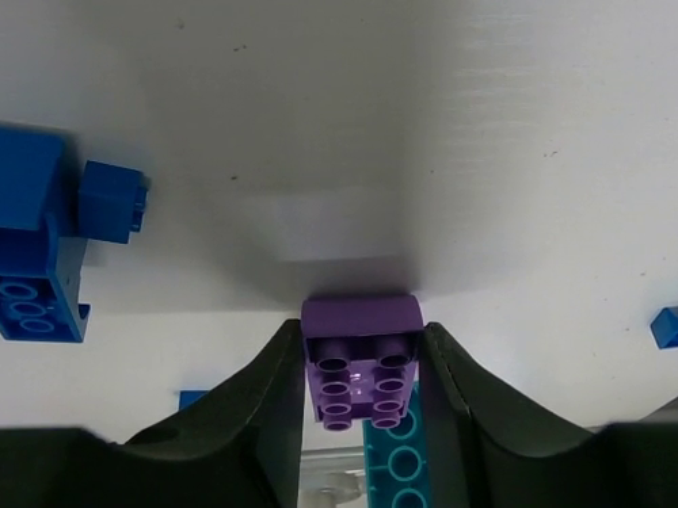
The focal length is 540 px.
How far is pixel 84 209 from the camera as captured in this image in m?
0.104

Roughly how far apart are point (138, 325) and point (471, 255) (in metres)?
0.101

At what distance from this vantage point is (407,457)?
210 mm

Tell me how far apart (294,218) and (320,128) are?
0.029 m

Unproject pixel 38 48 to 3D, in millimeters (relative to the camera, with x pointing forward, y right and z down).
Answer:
(83, -45, -31)

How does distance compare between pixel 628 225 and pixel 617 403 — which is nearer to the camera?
pixel 628 225

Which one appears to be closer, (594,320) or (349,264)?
(349,264)

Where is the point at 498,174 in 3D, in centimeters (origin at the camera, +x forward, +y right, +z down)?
(11.2, 3.4, -1.7)

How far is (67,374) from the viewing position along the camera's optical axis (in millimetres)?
196

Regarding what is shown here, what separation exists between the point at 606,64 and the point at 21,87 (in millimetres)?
97

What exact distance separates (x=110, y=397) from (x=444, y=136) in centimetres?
18.2

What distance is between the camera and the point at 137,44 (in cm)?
8.2

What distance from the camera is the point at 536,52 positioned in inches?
3.37

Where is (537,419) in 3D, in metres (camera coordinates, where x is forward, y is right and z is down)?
(0.076, 0.029, 0.024)

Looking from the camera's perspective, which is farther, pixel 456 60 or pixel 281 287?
pixel 281 287

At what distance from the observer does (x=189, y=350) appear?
0.183 m

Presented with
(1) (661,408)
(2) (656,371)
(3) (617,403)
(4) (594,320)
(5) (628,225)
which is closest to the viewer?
(5) (628,225)

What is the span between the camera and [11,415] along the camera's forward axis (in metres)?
0.233

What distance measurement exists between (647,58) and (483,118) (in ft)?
0.095

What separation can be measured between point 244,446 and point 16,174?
0.063 meters

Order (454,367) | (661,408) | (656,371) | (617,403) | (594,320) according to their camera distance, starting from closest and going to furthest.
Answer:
1. (454,367)
2. (594,320)
3. (656,371)
4. (617,403)
5. (661,408)

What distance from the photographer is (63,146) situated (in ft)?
0.315

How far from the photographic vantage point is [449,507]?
0.074m
